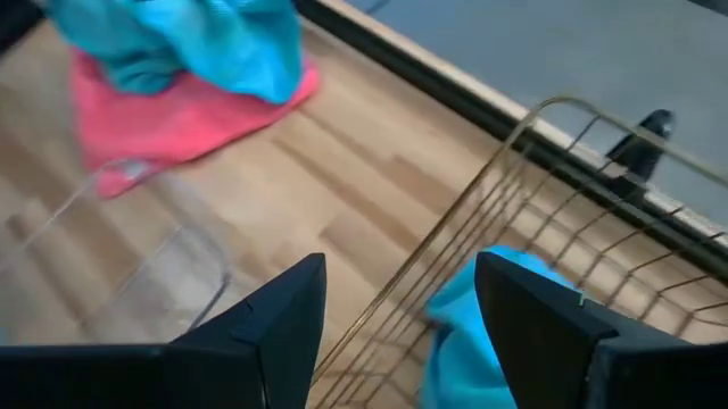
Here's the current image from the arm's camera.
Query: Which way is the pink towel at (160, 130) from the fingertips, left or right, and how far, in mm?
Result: Left: 234mm.
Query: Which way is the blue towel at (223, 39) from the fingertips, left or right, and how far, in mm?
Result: Left: 156mm.
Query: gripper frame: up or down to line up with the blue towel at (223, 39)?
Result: Up.
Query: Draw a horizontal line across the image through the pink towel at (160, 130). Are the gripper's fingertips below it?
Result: Yes.
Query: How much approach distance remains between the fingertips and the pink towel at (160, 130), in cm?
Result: 29.3cm.
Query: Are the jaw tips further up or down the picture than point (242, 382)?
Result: Up.
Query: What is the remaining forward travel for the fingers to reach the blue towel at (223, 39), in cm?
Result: 29.6cm.
